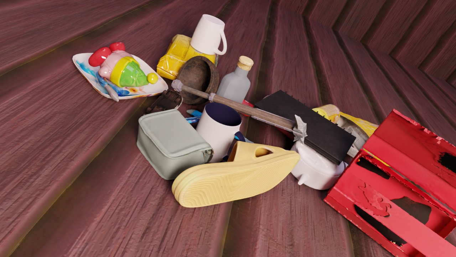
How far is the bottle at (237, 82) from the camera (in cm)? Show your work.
Opposite edges: (248, 57), (228, 99)
Physical size ≈ 11.1 cm
Apparent size = √((248 − 228)² + (99 − 57)²) = 47 px
Focal length ≈ 330 px
Depth = focal length × physical size ÷ apparent size = 330 × 11.1 ÷ 47 = 77.9 cm
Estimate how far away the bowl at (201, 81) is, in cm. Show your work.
Opposite edges: (197, 55), (197, 104)
Physical size ≈ 12.1 cm
Apparent size = 104 − 55 = 49 px
Depth = focal length × physical size ÷ apparent size = 330 × 12.1 ÷ 49 = 81.5 cm
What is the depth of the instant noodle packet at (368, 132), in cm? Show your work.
Opposite edges: (340, 112), (389, 166)
Physical size ≈ 22.6 cm
Apparent size = √((389 − 340)² + (166 − 112)²) = 73 px
Depth = focal length × physical size ÷ apparent size = 330 × 22.6 ÷ 73 = 102.2 cm
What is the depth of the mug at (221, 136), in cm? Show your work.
Opposite edges: (233, 109), (209, 162)
Physical size ≈ 11.7 cm
Apparent size = √((233 − 209)² + (162 − 109)²) = 58 px
Depth = focal length × physical size ÷ apparent size = 330 × 11.7 ÷ 58 = 66.6 cm
